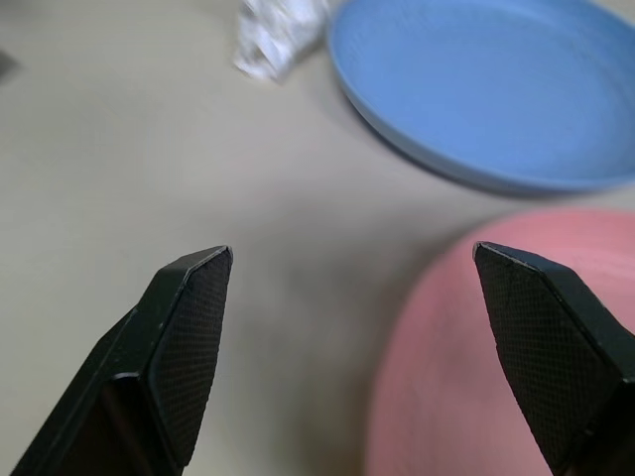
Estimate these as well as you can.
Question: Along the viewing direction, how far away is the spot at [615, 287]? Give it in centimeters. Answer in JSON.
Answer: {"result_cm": 15.9}

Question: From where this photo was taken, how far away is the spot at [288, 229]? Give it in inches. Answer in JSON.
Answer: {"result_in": 6.7}

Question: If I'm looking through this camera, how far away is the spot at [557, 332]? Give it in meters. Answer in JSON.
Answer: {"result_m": 0.068}

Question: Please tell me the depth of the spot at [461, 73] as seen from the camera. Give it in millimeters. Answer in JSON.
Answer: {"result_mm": 241}

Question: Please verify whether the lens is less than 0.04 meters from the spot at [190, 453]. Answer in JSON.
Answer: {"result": false}

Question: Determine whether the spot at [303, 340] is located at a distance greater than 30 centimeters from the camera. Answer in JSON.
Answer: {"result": false}

